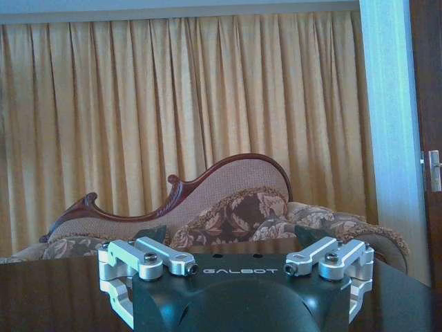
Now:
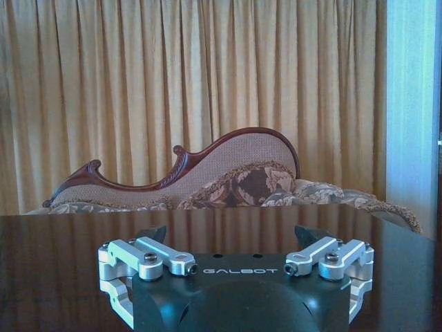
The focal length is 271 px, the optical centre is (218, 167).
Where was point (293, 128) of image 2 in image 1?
[284, 152]
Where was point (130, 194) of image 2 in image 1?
[126, 224]
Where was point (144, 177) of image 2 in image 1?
[140, 207]
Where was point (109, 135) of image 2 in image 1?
[104, 166]
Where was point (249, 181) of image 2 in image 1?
[243, 207]
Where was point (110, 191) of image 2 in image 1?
[107, 223]
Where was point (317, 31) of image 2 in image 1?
[300, 58]
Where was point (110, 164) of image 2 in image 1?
[106, 196]
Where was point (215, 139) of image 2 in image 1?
[208, 166]
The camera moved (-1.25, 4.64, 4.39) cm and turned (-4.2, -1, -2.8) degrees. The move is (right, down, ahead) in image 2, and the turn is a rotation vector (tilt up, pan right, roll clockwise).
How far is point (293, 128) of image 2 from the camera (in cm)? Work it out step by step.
Match in image 1: (284, 152)
Lens distortion: small
Without the rotation = (284, 152) rotated by (4.2, 1, 2.8) degrees = (291, 135)
Parallax in y = 135 − 128 = 7 px, too small to triangulate
Depth ≈ 236.7 cm
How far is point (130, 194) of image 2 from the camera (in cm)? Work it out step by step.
Match in image 1: (126, 224)
Lens distortion: small
Without the rotation = (126, 224) rotated by (4.2, 1, 2.8) degrees = (130, 199)
Parallax in y = 199 − 194 = 5 px, too small to triangulate
Depth ≈ 177.5 cm
